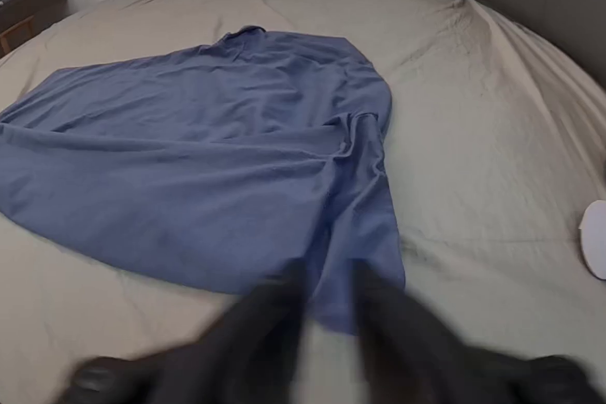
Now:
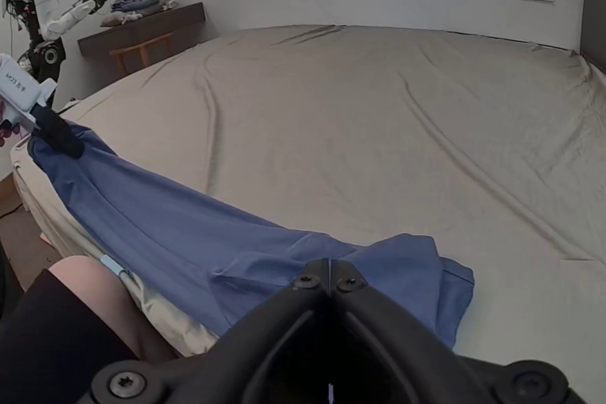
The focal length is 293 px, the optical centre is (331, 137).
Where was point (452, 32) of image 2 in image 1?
out of view
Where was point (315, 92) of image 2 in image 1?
[122, 48]
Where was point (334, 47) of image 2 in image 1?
[172, 3]
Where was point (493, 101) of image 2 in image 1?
[316, 29]
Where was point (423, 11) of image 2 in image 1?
out of view
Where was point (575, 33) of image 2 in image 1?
out of view
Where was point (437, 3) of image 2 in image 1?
out of view
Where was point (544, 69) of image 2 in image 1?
out of view
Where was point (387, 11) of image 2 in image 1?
out of view
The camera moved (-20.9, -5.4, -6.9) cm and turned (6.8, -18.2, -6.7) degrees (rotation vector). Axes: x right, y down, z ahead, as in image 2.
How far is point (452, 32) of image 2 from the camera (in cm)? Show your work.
In image 1: out of view, so can't triangulate
Estimated depth ≈ 126.7 cm
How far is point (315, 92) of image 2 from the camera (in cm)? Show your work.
In image 1: (122, 48)
Lens distortion: too large to triangulate
Estimated depth ≈ 72.3 cm
